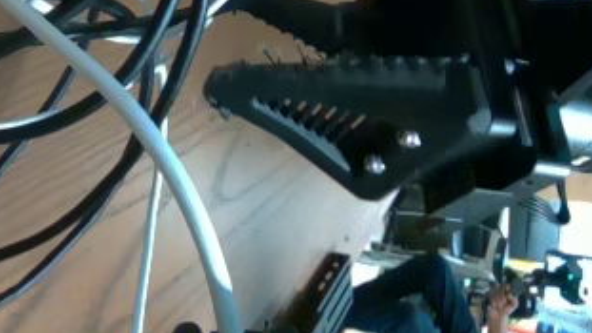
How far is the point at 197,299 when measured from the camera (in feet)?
1.38

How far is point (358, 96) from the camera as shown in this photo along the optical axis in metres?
0.18

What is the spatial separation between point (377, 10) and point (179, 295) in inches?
9.72

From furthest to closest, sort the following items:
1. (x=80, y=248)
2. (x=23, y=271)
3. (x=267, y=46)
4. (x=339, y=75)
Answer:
(x=267, y=46), (x=80, y=248), (x=23, y=271), (x=339, y=75)

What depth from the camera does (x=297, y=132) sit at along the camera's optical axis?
0.653 feet

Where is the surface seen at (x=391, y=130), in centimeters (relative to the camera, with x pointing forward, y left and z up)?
(19.6, -2.9, 1.1)

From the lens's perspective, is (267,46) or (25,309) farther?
(267,46)

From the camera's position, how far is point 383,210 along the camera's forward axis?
90.0 cm

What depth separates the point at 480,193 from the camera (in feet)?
0.66

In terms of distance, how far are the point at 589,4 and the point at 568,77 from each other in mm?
22

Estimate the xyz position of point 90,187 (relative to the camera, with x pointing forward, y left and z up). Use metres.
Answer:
(0.306, 0.105, -0.011)

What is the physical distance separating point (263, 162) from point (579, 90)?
0.33 meters

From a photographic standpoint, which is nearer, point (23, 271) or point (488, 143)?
point (488, 143)

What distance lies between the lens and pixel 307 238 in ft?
2.00

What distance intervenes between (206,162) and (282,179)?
0.442 ft

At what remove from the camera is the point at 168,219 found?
37.8 cm

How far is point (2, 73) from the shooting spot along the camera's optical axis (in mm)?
246

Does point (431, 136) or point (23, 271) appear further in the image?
point (23, 271)

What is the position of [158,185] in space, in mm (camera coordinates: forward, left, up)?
(353, 80, -11)

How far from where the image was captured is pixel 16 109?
0.839 feet

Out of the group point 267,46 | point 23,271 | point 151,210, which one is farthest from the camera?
point 267,46

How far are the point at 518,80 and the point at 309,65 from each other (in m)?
0.06
